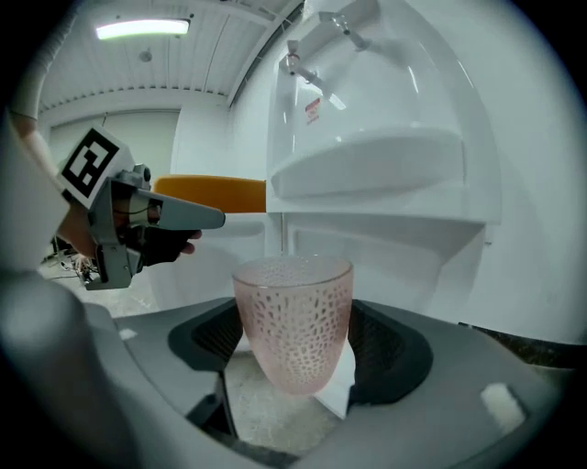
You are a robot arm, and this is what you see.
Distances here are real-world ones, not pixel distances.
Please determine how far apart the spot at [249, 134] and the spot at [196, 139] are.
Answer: 1.42 m
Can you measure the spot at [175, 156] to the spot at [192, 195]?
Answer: 2.54 m
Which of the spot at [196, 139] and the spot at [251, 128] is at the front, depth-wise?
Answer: the spot at [251, 128]
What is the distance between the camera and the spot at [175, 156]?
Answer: 1.81 m
